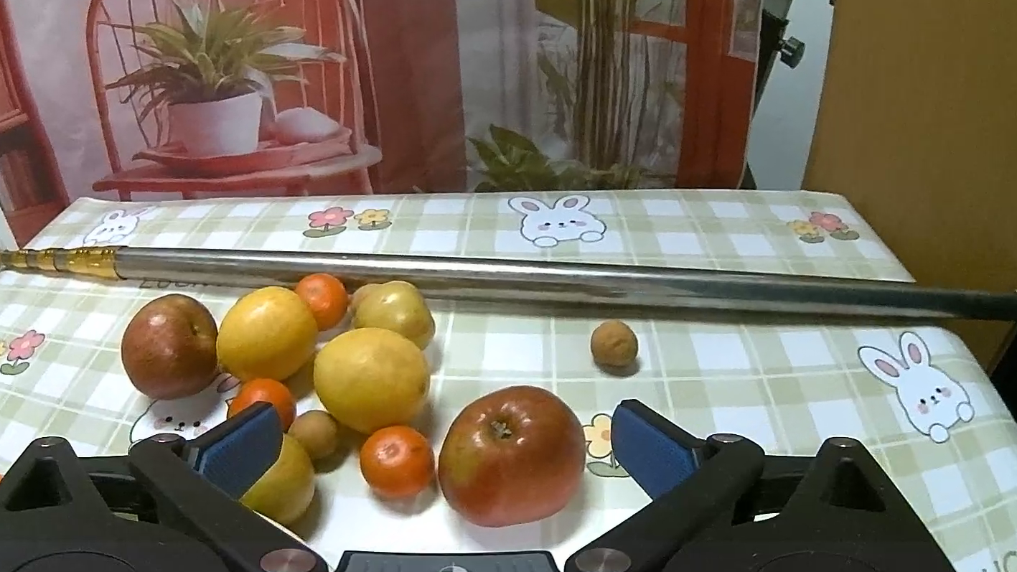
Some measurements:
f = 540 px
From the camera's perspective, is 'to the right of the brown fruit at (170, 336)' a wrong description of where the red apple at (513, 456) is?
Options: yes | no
no
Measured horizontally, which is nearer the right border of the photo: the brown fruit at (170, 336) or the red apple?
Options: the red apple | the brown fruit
the red apple
